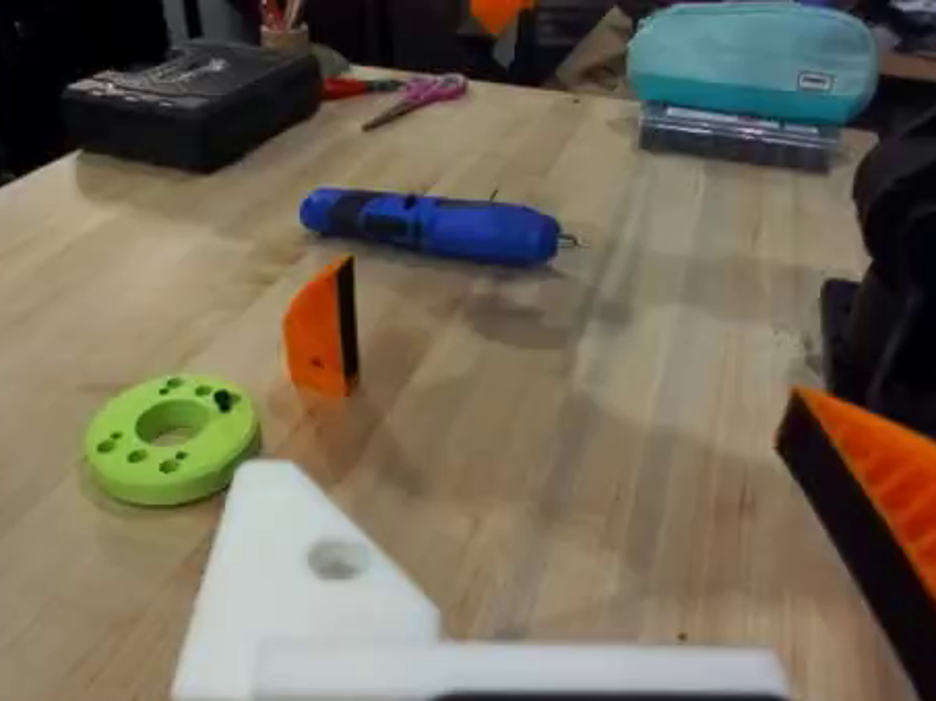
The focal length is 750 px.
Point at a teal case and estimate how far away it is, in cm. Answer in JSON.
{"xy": [773, 61], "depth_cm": 72.5}
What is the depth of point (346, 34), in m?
1.737
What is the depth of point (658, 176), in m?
0.724
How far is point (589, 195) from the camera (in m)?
0.688
